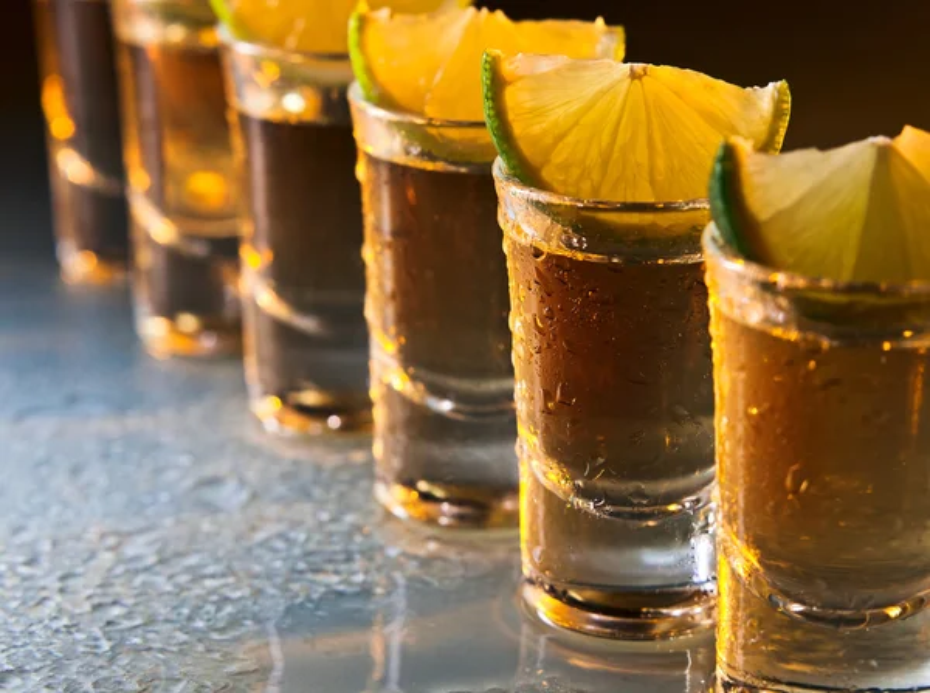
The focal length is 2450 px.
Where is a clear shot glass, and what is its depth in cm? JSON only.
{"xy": [611, 410], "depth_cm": 40.2}
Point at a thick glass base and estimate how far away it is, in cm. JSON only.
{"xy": [622, 611], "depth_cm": 41.8}
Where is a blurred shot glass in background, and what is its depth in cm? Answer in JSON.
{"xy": [437, 318], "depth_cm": 45.6}
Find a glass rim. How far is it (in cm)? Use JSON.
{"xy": [594, 202], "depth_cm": 38.6}
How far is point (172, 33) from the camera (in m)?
0.559
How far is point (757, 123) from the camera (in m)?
0.388
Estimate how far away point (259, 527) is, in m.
0.473
